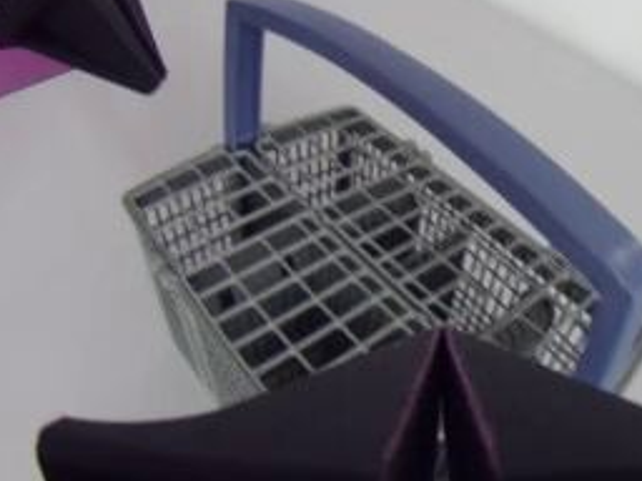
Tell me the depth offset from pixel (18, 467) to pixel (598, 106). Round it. 0.29 metres
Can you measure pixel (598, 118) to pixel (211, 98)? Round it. 0.41 metres
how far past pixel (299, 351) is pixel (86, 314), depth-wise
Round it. 0.16 metres
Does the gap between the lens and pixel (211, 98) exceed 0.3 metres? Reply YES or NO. YES
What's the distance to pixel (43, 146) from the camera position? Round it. 0.50 metres
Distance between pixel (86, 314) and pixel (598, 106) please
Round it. 0.55 metres
